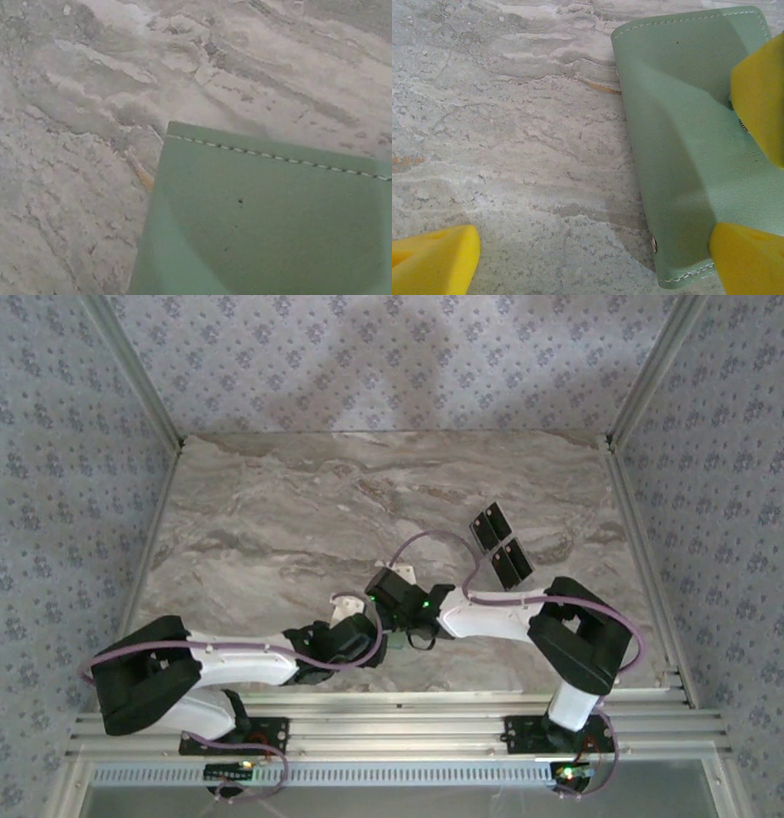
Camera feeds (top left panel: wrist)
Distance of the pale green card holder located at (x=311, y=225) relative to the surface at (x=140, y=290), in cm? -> 4.3
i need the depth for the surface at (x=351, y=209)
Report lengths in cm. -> 9.2
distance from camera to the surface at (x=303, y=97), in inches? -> 4.6
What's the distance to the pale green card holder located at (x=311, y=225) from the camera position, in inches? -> 3.7
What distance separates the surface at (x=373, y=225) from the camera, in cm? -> 9.0
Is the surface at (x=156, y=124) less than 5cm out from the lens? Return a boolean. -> false
